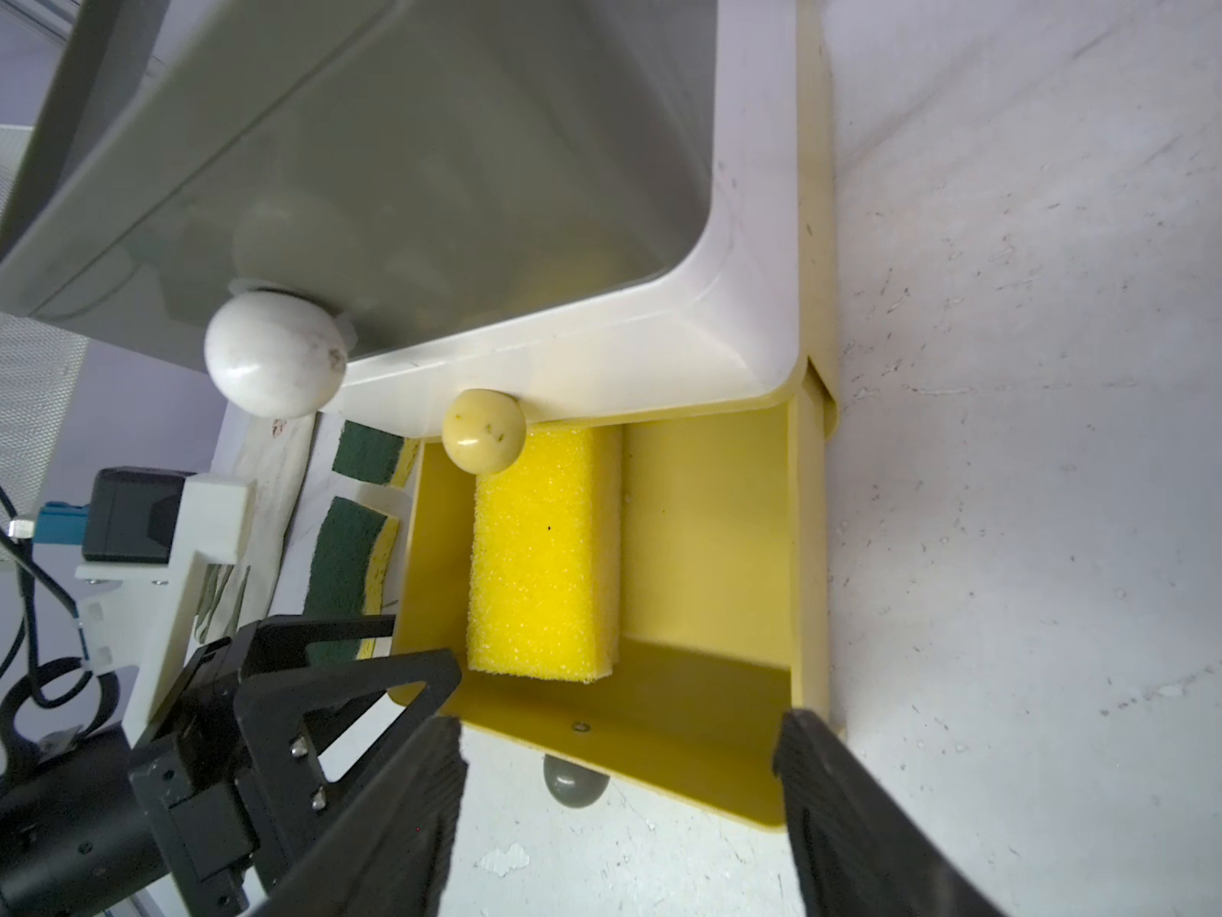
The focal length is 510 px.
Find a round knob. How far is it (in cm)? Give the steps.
Pixel: (275, 341)
Opposite edges: (262, 416), (286, 294)
Apparent size = √((286 - 262)² + (416 - 294)²) = 124 px
Real size ≈ 2.7 cm
Distance = focal length · real size / apparent size = 510 · 2.7 / 124 = 11.1 cm
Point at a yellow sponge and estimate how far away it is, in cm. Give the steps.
Pixel: (544, 536)
Opposite edges: (472, 550), (618, 554)
Apparent size = √((618 - 472)² + (554 - 550)²) = 146 px
Real size ≈ 7.2 cm
Distance = focal length · real size / apparent size = 510 · 7.2 / 146 = 25.2 cm
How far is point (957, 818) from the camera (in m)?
0.173
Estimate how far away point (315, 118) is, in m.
0.071
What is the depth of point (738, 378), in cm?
14.8
